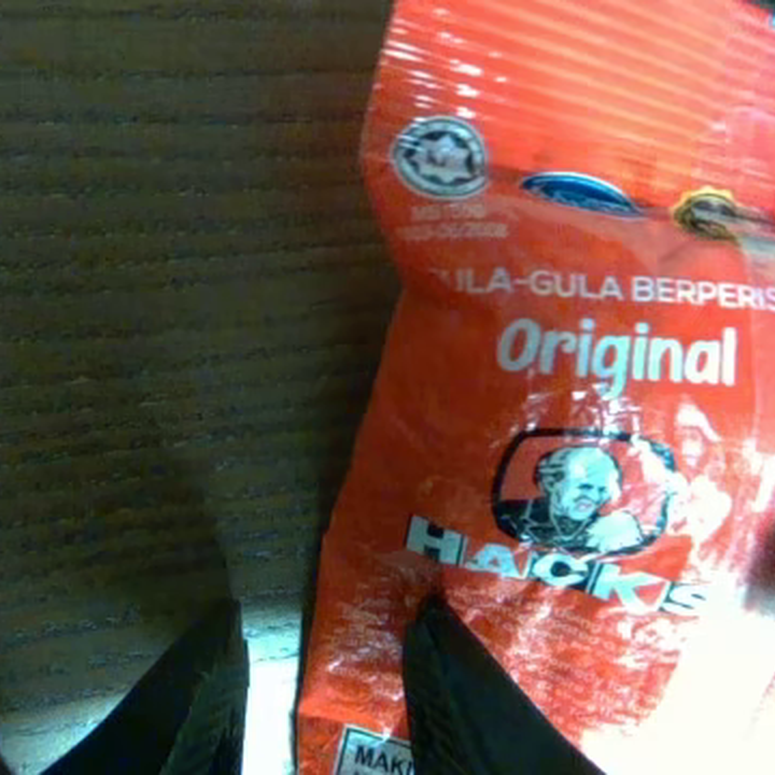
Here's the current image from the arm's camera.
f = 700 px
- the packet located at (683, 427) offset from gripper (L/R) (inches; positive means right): 1.8
